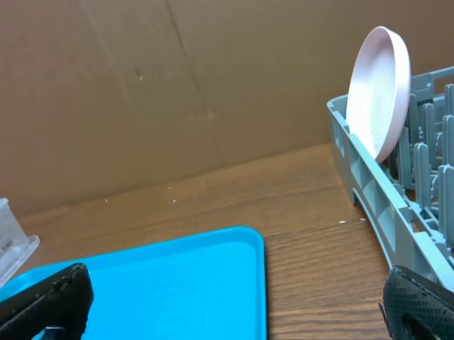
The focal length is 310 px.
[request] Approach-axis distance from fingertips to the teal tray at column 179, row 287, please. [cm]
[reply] ~20.5 centimetres.
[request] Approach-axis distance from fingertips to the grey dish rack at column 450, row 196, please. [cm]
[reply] ~16.8 centimetres.
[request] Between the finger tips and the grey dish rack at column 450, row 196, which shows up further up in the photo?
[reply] The grey dish rack at column 450, row 196.
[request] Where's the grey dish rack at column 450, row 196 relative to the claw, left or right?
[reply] Right.
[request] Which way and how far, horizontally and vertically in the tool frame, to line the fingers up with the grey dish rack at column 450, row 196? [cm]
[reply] 19.1 centimetres to the right, 6.6 centimetres down.
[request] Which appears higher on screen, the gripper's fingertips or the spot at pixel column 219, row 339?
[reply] The gripper's fingertips.
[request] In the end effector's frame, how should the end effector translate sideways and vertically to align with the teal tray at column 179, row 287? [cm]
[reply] 7.1 centimetres to the left, 21.4 centimetres down.
